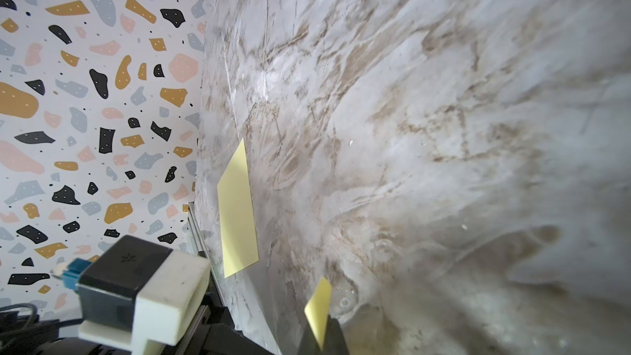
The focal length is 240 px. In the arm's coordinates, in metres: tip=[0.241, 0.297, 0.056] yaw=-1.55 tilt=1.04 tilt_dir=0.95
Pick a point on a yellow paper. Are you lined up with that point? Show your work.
Yellow paper: at (237, 221)
Where the gripper would land if it went straight down: (393, 308)
Error right in the image ≈ -0.250 m
Error up in the image ≈ 0.036 m
Image right, in the arm's axes = (cos(yaw), sin(yaw)) = (cos(-1.55), sin(-1.55)) = (0.021, -1.000)
Image up, in the arm's axes = (-sin(yaw), cos(yaw)) = (1.000, 0.021)
Move = error right × image right + error up × image up = -0.250 × (0.021, -1.000) + 0.036 × (1.000, 0.021) = (0.031, 0.251) m
Goal = tip + move = (0.241, 0.297) + (0.031, 0.251) = (0.272, 0.548) m
Length of the move = √(0.031² + 0.251²) = 0.253 m
Lined up (within 0.02 m)? 0.253 ≥ 0.02, so no
